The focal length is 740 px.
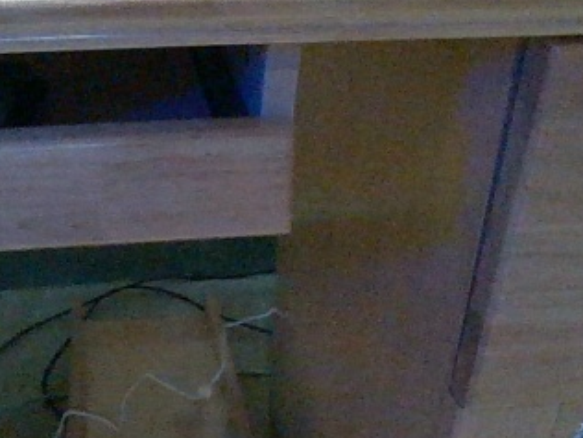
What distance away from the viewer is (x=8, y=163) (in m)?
0.29

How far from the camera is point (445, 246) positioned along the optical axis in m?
0.43

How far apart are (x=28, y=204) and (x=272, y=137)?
105 mm

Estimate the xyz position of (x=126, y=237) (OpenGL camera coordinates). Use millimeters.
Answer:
(-71, -8, -312)

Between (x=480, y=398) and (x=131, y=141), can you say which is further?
(x=480, y=398)

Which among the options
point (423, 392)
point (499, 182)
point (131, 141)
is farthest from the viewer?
point (423, 392)

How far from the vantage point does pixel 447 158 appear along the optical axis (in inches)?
16.24

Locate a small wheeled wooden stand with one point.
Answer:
[159, 431]

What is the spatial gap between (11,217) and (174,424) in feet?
2.68

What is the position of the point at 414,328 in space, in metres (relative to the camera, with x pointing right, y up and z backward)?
(0.078, -0.070, -0.480)

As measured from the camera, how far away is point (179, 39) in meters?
0.28

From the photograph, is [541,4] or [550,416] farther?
[550,416]

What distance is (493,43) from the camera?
1.158 ft

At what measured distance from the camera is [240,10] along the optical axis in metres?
0.28

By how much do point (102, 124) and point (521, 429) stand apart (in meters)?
0.29

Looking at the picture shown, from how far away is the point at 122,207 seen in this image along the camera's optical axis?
307 millimetres

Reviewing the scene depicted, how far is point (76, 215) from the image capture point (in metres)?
0.30

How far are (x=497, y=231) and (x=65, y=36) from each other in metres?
0.22
